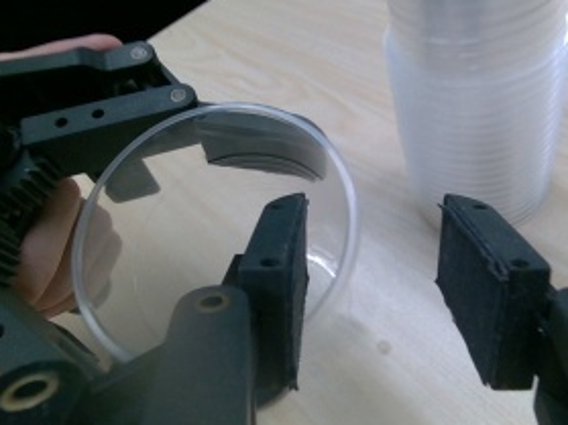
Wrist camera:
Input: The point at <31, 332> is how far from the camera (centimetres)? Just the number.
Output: 10.6
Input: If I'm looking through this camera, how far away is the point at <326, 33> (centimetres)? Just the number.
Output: 37.1
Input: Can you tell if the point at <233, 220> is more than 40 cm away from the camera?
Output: no
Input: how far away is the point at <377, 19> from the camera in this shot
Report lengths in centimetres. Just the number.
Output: 35.8
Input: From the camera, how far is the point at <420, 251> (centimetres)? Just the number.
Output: 21.5
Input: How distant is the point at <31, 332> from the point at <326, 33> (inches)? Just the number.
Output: 13.1
